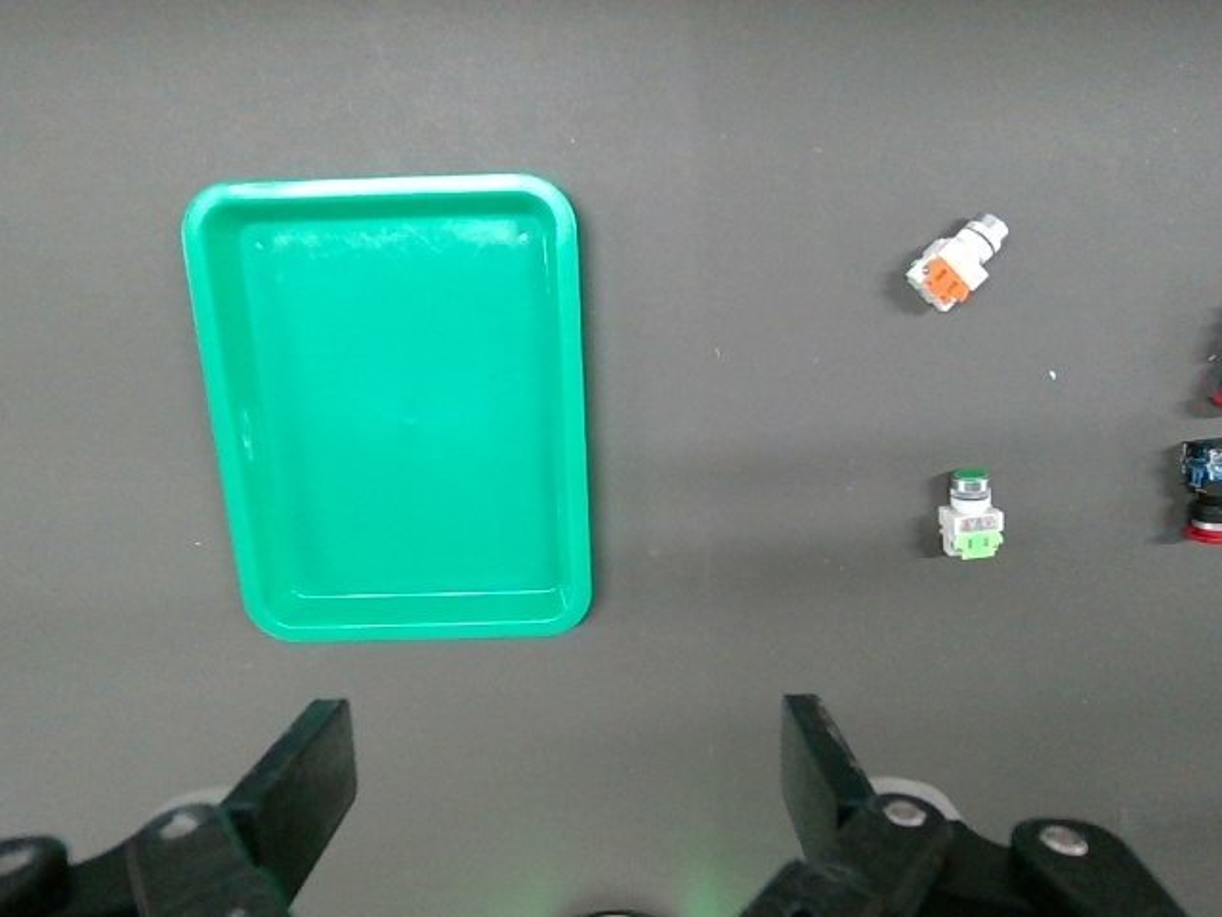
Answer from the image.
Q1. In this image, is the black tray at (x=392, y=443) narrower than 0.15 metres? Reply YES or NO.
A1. Black tray not found

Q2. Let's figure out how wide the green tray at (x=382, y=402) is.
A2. 0.266 metres

